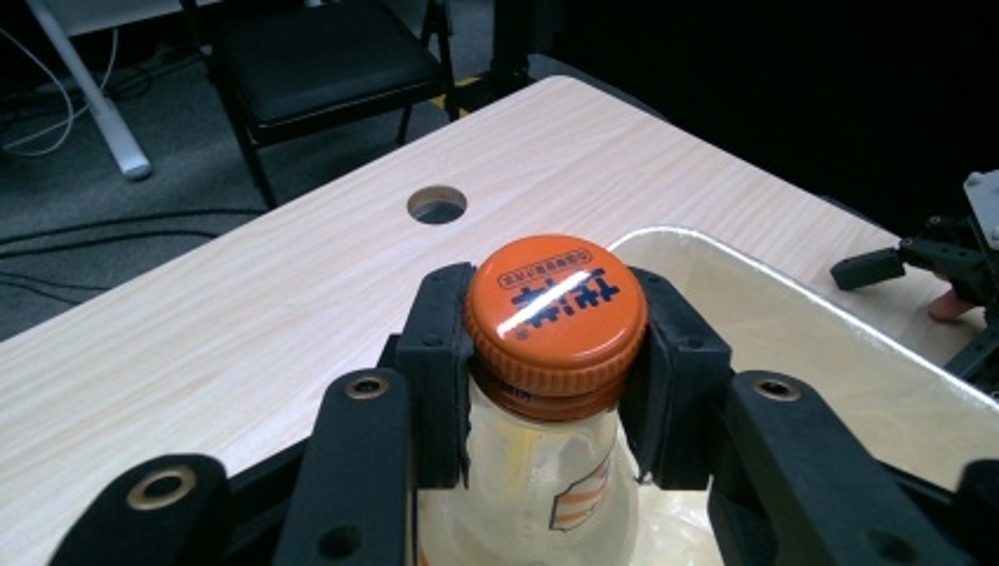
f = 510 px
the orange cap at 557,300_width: 29 millimetres
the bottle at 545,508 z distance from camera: 96 millimetres
